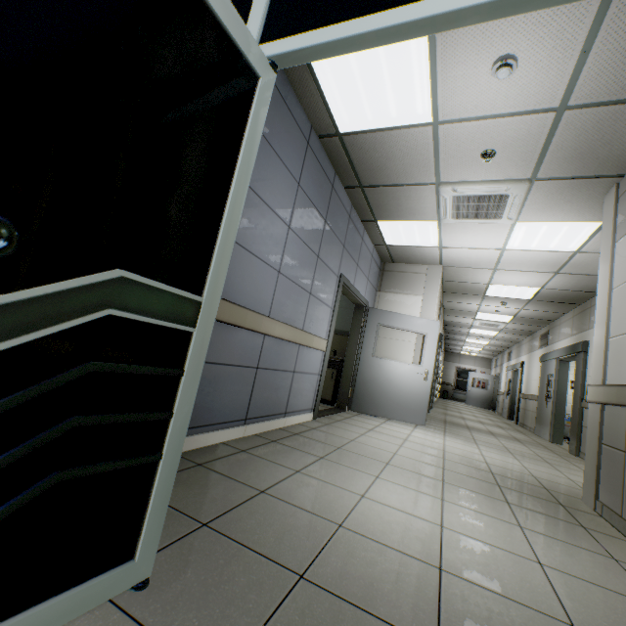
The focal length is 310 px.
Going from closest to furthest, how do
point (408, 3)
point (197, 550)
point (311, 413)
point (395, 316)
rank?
point (408, 3) → point (197, 550) → point (311, 413) → point (395, 316)

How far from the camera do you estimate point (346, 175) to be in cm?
416

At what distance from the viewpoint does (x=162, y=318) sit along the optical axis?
1.00m

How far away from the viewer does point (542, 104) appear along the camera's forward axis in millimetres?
2625

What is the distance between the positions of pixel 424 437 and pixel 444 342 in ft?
48.3

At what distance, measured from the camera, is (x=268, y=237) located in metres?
2.93

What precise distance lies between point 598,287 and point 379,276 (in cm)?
402

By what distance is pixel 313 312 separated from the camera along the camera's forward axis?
4062 millimetres

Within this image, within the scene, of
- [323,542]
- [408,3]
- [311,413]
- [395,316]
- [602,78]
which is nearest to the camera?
[408,3]

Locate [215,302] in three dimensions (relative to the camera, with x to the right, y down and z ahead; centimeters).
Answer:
(-37, -4, 117)

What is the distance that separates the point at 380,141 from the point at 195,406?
10.6 ft

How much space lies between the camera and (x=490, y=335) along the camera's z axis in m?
13.2

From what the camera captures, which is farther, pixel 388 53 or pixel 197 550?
pixel 388 53

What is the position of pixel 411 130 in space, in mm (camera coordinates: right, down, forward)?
(1002, -1859, 3189)

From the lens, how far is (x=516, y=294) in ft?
24.5

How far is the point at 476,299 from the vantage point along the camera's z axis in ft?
27.9

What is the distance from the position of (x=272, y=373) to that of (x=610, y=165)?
3995 mm

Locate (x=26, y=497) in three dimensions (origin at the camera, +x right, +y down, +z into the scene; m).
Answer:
(-0.68, 0.44, 0.74)

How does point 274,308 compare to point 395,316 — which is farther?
point 395,316

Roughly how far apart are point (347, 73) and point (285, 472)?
3296 mm

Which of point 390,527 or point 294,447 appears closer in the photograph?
point 390,527

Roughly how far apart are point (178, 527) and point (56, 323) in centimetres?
110

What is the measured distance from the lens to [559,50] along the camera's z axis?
2.21 metres
